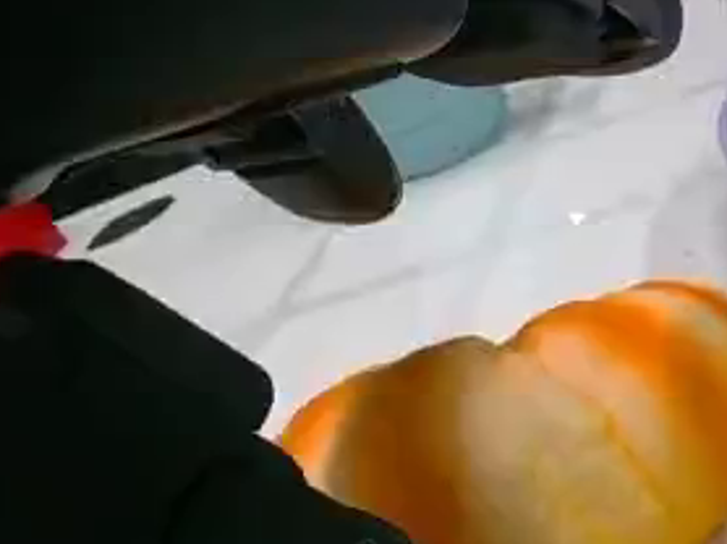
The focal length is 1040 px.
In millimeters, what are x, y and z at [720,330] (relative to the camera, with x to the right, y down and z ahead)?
(62, 10, 174)

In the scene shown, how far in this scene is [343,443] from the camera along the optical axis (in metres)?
0.168

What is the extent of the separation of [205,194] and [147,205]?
73mm

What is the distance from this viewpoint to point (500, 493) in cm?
15.2

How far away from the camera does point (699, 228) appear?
0.278 metres

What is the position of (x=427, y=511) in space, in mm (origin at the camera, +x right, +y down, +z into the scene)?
(10, 36, 154)

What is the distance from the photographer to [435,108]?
0.417 meters

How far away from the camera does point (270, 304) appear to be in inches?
15.52

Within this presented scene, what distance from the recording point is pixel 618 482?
155mm

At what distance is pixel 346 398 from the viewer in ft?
0.572

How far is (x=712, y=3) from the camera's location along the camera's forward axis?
461mm

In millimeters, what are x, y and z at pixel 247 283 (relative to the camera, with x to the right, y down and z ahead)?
(-47, 5, 432)

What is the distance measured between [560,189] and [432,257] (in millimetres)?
50

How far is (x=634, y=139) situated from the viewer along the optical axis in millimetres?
361
